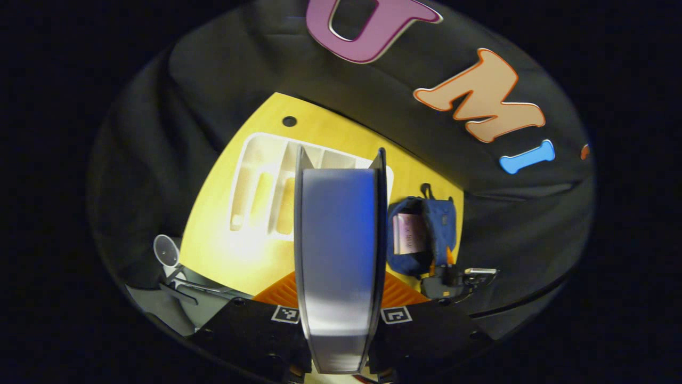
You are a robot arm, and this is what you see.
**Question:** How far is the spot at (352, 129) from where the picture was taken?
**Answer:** 64.5 centimetres

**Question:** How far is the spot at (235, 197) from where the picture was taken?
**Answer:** 30.5 centimetres

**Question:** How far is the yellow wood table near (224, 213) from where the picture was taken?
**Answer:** 39.7 centimetres

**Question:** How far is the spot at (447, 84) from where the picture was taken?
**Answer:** 24.7 centimetres

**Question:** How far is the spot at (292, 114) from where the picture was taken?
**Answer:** 56.6 centimetres

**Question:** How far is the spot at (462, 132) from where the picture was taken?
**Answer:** 40.2 centimetres

